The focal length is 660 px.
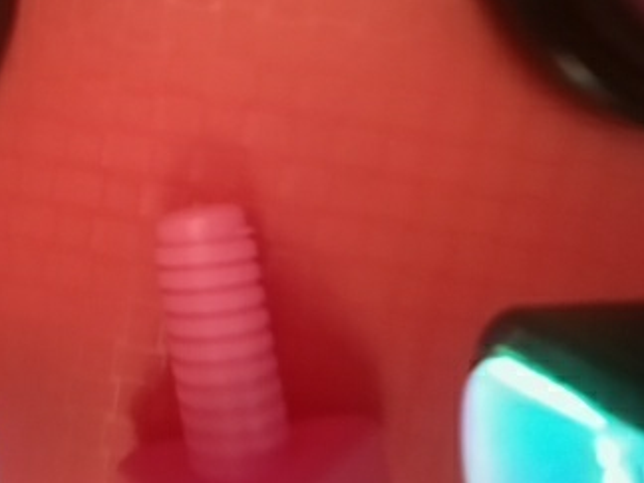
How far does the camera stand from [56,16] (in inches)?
4.26

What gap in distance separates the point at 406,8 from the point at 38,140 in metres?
0.070

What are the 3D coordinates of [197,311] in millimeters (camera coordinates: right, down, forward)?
(-20, 11, 105)

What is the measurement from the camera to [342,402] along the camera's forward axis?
129mm

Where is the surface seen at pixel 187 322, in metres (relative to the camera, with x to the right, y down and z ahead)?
(-0.021, 0.013, 0.106)

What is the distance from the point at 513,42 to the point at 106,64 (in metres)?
0.071

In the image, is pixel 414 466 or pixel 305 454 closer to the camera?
pixel 305 454

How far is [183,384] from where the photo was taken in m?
0.108

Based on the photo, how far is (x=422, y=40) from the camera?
114 mm

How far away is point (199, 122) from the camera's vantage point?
0.115 m

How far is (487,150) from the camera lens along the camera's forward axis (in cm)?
11.9

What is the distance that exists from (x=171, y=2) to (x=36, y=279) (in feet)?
0.188

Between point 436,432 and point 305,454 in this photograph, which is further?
point 436,432

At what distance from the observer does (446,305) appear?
0.126 meters

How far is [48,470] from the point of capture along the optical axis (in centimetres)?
12.9

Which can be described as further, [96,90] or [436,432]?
[436,432]

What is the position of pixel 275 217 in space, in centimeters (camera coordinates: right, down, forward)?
(-0.8, -0.4, 12.0)

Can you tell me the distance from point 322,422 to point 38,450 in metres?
0.057

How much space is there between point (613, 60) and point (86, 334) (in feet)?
0.332

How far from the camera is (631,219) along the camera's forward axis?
0.124m

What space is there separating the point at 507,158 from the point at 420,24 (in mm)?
28
